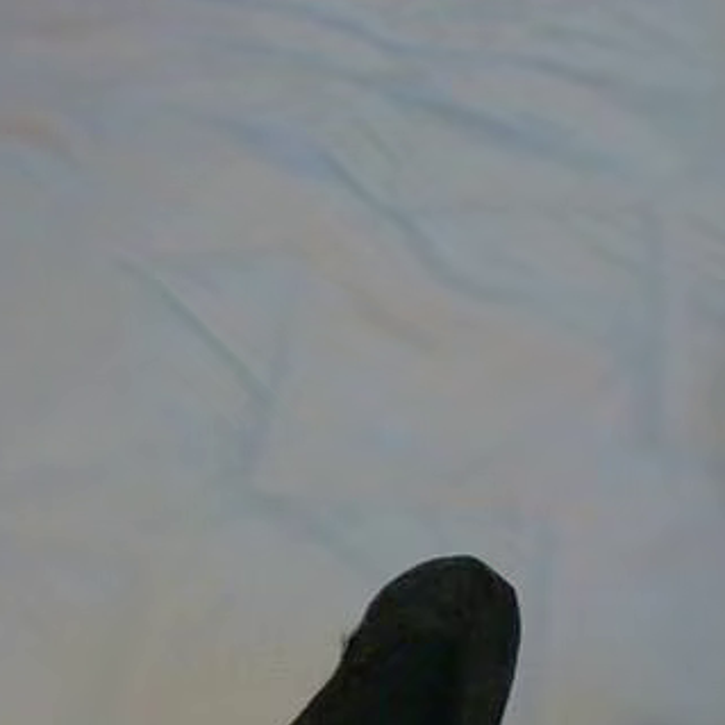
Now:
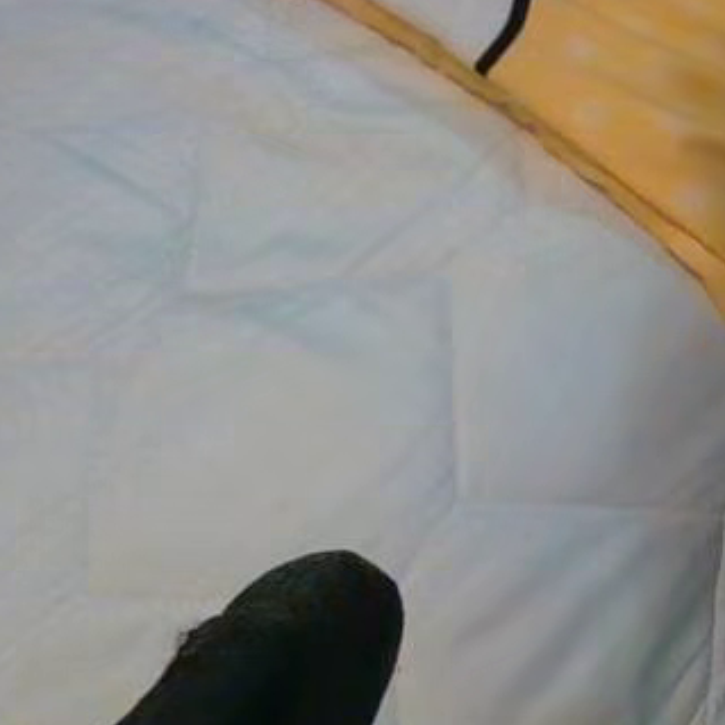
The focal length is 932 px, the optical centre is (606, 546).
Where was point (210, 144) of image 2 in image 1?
[304, 305]
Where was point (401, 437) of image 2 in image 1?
hidden
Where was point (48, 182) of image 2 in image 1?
[123, 326]
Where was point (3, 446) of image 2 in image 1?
[16, 652]
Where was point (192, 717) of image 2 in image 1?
on the gripper
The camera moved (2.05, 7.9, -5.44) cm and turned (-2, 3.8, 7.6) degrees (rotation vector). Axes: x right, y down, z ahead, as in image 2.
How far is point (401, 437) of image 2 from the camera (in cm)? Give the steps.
Match in image 1: hidden, so can't triangulate
Estimated depth: about 29.9 cm
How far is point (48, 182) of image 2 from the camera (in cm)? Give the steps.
Match in image 1: (123, 326)
Lens distortion: too large to triangulate
Estimated depth: about 35.6 cm
